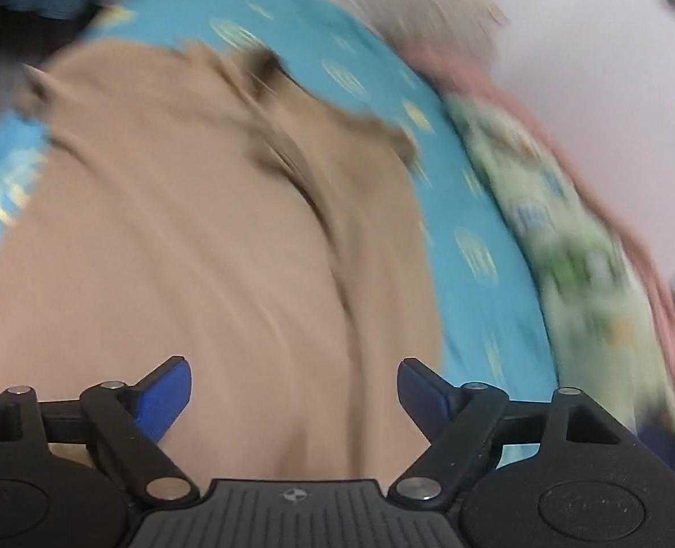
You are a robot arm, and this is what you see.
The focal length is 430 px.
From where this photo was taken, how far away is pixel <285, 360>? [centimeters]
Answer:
26.8
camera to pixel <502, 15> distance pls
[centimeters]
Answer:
105.3
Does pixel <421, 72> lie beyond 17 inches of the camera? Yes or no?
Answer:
yes
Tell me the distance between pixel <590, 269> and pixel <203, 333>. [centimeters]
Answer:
62.2
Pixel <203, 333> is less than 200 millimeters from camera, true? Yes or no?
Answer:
no
